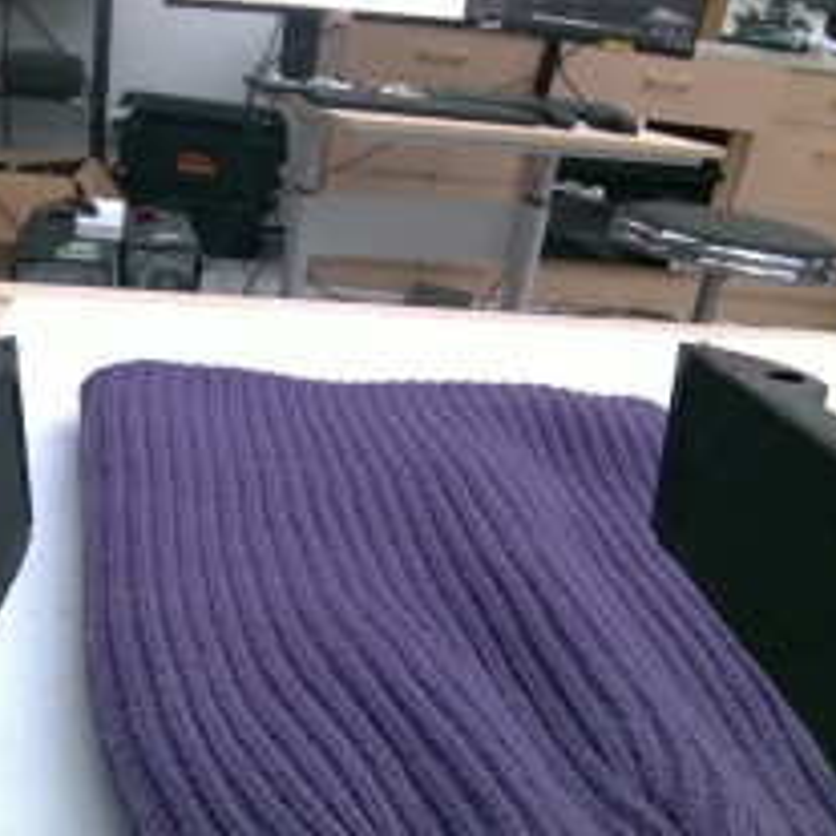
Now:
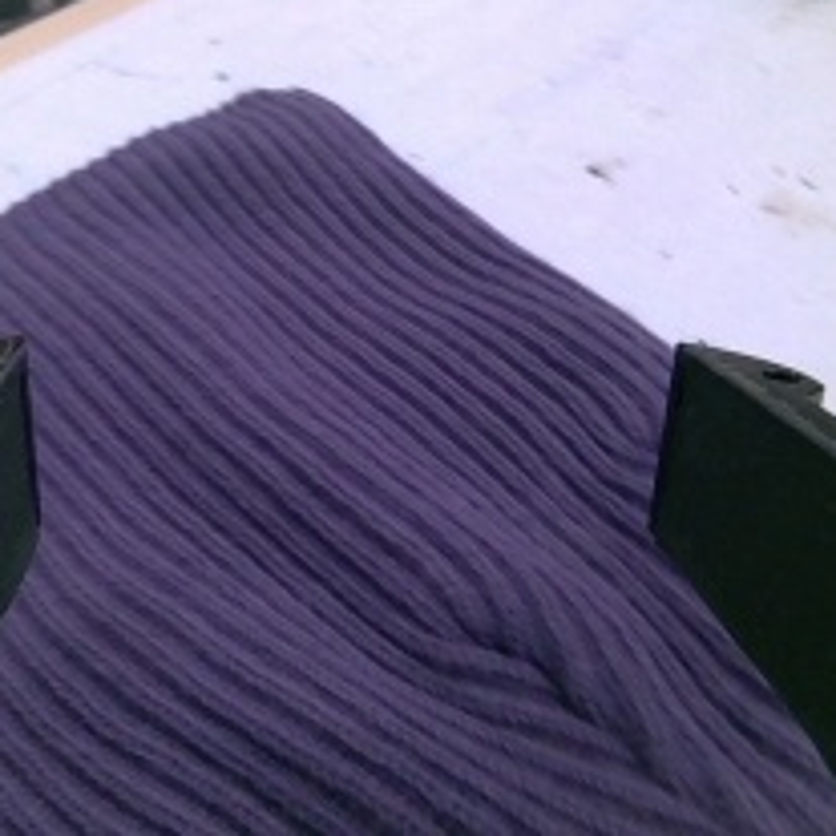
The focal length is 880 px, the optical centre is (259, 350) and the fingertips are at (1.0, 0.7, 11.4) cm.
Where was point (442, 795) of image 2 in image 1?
out of view
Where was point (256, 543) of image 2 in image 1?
[488, 647]
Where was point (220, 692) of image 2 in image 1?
[415, 693]
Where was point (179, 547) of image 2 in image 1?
[425, 618]
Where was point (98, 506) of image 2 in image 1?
[375, 568]
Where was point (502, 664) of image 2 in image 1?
[666, 828]
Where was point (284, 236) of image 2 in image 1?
[617, 493]
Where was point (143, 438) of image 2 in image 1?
[433, 547]
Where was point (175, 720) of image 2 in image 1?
[370, 694]
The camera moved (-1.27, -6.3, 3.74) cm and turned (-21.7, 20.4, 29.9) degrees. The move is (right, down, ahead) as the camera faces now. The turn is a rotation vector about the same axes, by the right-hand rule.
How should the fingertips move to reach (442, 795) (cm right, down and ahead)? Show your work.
Same point in image 1: out of view, so can't triangulate
Estimated depth ≈ 13.0 cm
Right of the camera = (x - centre x) · depth / focal length = (442 - 259) · 13.0 / 880 = 2.7 cm
Down from the camera = (y - centre y) · depth / focal length = (795 - 350) · 13.0 / 880 = 6.6 cm
From the fingertips = (right, down, depth) - fingertips = (2.7, 6.6, 13.0) - (1.0, 0.7, 11.4) = (1.7, 5.9, 1.6) cm
Would closing now pinch that exact spot? no
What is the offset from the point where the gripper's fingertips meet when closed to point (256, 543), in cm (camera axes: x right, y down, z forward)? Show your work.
Same point in image 1: (488, 647)
Lens distortion: small
Corrected for the turn = (488, 647) rotated by (21.7, -20.4, -29.9) degrees = (202, 246)
Parallax in y = 246 - 543 = -297 px
Pixels from centre = 246 - 350 = -104 px
Depth = (focal length · move down - pixels from centre · move ahead) / parallax = (880 · (-6.3) - (-104) · 3.74) / (-297) = (-5544 - (-388.96)) / (-297) = -5155.04 / (-297) = 17.4 cm
Right of the camera = (x - centre x) · depth / focal length = (256 - 259) · 17.4 / 880 = -0.1 cm
Down from the camera = (y - centre y) · depth / focal length = (543 - 350) · 17.4 / 880 = 3.8 cm
From the fingertips = (right, down, depth) - fingertips = (-0.1, 3.8, 17.4) - (1.0, 0.7, 11.4) = (-1.1, 3.1, 6.0) cm
Would closing now pinch that exact spot? no
